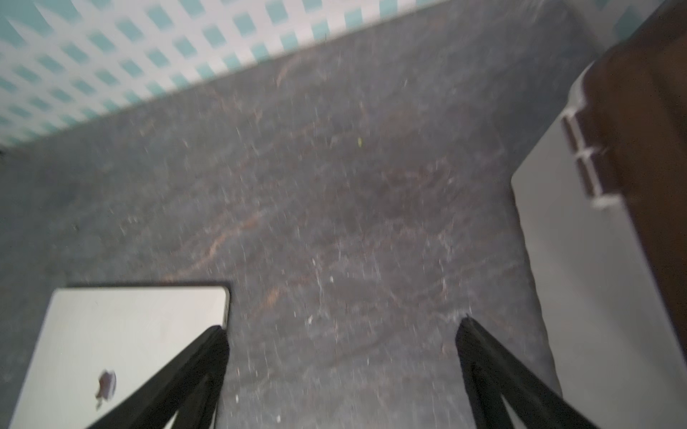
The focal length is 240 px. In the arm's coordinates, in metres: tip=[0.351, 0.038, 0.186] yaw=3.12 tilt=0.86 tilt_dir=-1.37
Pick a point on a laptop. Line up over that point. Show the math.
Laptop: pixel (122, 327)
Where the gripper would land: (379, 321)
Offset right in the picture ≈ -0.350 m
Offset up in the picture ≈ -0.015 m
Picture right, in the arm's axes = (cos(yaw), sin(yaw)) = (cos(3.12), sin(3.12)) = (-1.000, 0.022)
Picture up, in the arm's axes = (-sin(yaw), cos(yaw)) = (-0.022, -1.000)
Move = offset right * picture right + offset up * picture up = -0.350 * (-1.000, 0.022) + (-0.015) * (-0.022, -1.000) = (0.350, 0.007) m
Goal = tip + move = (0.351, 0.038) + (0.350, 0.007) = (0.701, 0.045) m
Length of the move = sqrt(0.350^2 + 0.007^2) = 0.350 m
Lined up before moving (within 0.02 m)? 0.350 >= 0.02, so no
